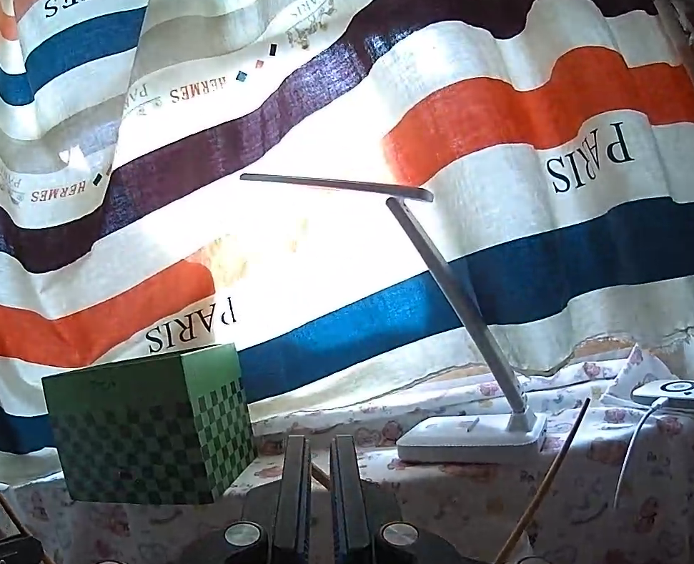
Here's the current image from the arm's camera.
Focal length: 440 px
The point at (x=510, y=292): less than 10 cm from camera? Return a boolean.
false
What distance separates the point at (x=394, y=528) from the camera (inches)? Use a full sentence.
Along the camera's viewing axis, the point at (x=394, y=528) is 3.0 in out.
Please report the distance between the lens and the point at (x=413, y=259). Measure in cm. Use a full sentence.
From where the picture was taken, the point at (x=413, y=259) is about 44.7 cm away.
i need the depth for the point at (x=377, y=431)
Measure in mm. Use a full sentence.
The point at (x=377, y=431) is at a depth of 447 mm.
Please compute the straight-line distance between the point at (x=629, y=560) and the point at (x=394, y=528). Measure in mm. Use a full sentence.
The 3D distance between the point at (x=629, y=560) and the point at (x=394, y=528) comes to 405 mm.
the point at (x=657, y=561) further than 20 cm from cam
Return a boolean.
true
